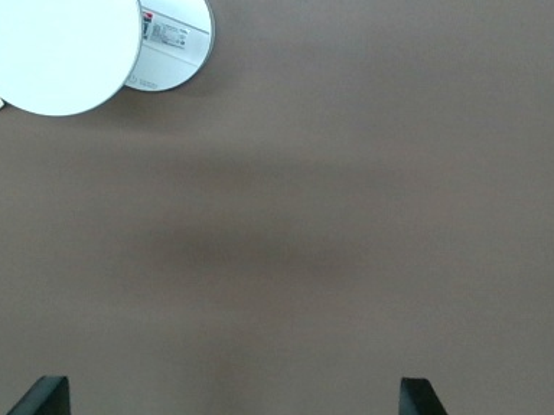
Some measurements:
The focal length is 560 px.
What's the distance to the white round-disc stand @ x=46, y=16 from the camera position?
33.3 cm
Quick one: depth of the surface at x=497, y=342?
66.7 cm
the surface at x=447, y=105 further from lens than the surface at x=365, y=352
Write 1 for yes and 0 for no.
0
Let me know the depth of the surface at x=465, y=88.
57.4 cm
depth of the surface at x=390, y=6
54.7 cm
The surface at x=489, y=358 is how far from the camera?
67.4 cm
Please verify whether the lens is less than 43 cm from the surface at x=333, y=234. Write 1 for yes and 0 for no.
0
